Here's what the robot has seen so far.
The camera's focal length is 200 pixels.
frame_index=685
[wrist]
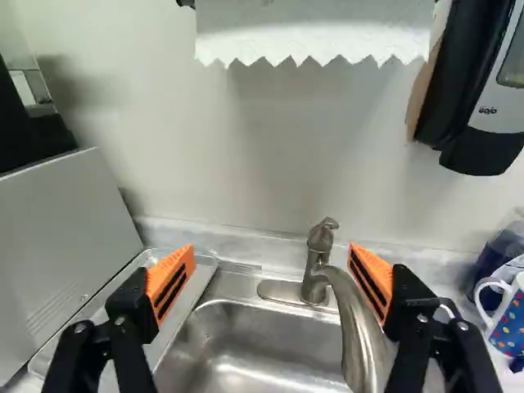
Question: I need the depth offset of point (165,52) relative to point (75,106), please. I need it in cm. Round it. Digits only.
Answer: -9

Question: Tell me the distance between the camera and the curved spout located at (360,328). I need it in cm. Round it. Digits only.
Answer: 20

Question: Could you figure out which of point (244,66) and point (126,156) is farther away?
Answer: point (126,156)

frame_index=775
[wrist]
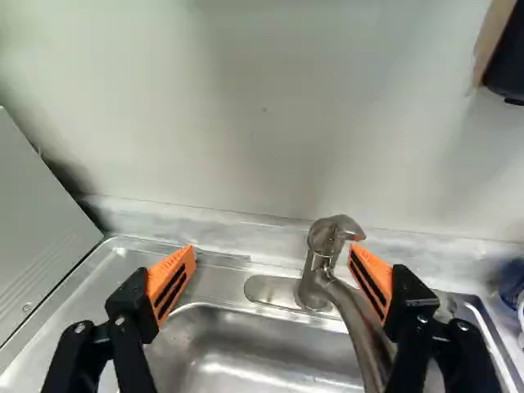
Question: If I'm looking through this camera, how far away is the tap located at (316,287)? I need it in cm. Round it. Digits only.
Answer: 27

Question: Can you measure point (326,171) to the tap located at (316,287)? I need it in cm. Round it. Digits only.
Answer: 18

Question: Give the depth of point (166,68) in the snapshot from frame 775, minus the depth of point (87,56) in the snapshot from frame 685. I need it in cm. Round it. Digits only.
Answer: -13

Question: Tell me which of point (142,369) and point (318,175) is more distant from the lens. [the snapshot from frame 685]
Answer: point (318,175)

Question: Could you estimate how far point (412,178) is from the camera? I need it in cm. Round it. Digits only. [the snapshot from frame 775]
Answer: 30

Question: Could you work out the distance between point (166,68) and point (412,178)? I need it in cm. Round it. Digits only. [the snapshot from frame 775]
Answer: 39

